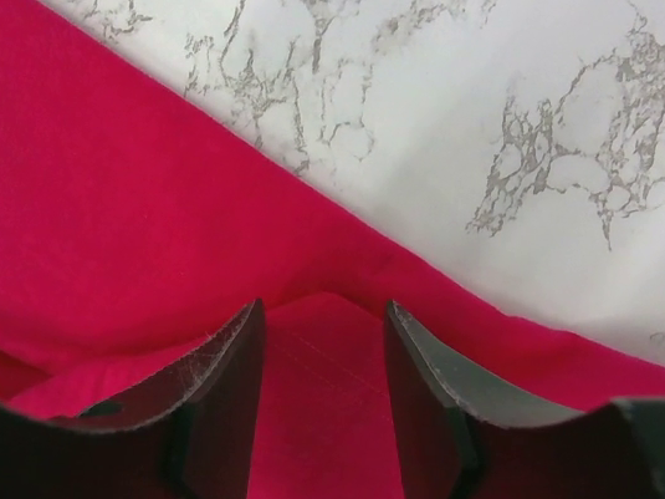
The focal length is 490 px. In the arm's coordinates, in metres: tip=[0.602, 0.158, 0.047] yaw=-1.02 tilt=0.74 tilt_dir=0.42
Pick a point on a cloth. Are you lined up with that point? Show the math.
Cloth: pixel (110, 224)
Going straight down, the gripper lands at: (319, 306)
Error right in the image ~ -0.068 m
Error up in the image ~ 0.027 m
Image right, in the arm's axes = (cos(yaw), sin(yaw)) = (cos(-1.02), sin(-1.02)) = (0.523, -0.852)
Image up, in the arm's axes = (-sin(yaw), cos(yaw)) = (0.852, 0.523)
Move = error right * image right + error up * image up = -0.068 * (0.523, -0.852) + 0.027 * (0.852, 0.523) = (-0.013, 0.072) m
Target = tip + move = (0.602, 0.158) + (-0.013, 0.072) = (0.589, 0.230) m
Length of the move = sqrt((-0.013)**2 + 0.072**2) = 0.073 m
Lined up (within 0.02 m)? 0.073 >= 0.02, so no
